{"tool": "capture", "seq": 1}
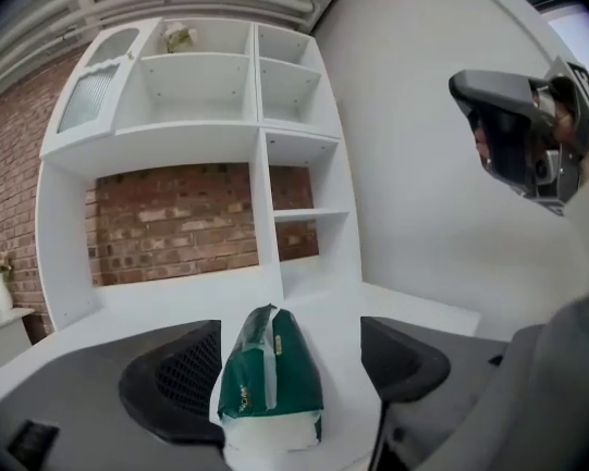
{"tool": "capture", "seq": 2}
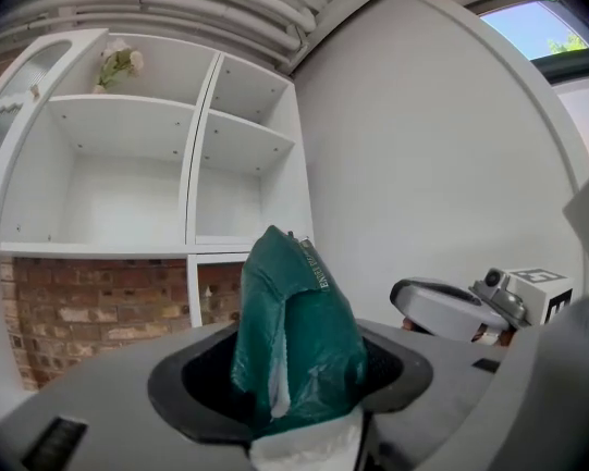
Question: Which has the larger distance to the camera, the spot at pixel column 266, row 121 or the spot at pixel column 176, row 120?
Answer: The spot at pixel column 266, row 121 is further away.

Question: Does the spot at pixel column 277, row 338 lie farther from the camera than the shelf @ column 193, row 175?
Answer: no

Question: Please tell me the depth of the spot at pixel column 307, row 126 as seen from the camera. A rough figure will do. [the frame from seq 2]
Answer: The camera is 38in from the spot at pixel column 307, row 126.

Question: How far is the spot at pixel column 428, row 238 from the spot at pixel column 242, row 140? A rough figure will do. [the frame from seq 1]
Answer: My estimate is 33in.

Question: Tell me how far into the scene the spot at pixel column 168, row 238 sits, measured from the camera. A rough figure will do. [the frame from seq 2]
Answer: Close to 17in.

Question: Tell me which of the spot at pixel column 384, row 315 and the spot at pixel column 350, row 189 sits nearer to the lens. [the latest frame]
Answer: Looks like the spot at pixel column 384, row 315.

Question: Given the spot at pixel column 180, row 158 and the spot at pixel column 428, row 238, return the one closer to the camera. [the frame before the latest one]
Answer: The spot at pixel column 180, row 158 is nearer the lens.

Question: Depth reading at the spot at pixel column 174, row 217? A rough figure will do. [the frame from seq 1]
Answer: The spot at pixel column 174, row 217 sits about 24in away.

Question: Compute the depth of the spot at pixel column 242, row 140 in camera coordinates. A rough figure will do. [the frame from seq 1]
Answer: 19in from the camera.

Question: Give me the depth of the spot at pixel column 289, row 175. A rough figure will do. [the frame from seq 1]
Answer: It's about 31in away.

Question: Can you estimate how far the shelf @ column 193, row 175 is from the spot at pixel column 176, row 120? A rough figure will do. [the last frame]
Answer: About 8in.

